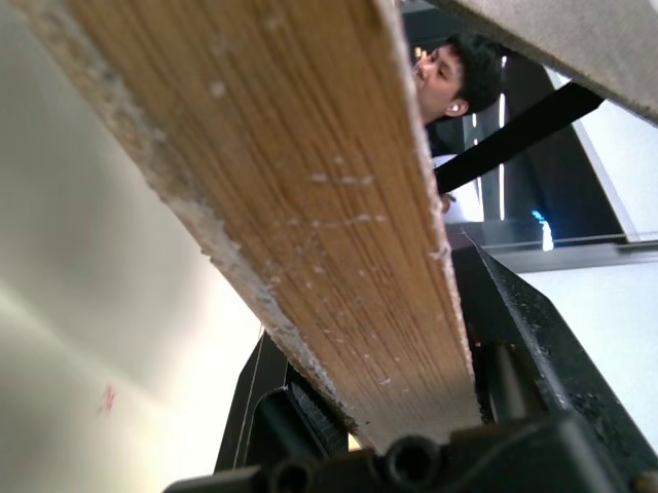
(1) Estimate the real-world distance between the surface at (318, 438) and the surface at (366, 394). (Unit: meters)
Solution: 0.014 m
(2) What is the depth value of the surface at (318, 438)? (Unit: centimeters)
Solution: 7.1 cm
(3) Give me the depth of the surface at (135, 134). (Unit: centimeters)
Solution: 5.0 cm
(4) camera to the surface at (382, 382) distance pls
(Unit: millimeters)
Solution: 63 mm
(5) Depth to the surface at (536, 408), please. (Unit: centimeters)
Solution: 6.2 cm
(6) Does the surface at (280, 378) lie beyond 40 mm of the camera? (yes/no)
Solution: yes
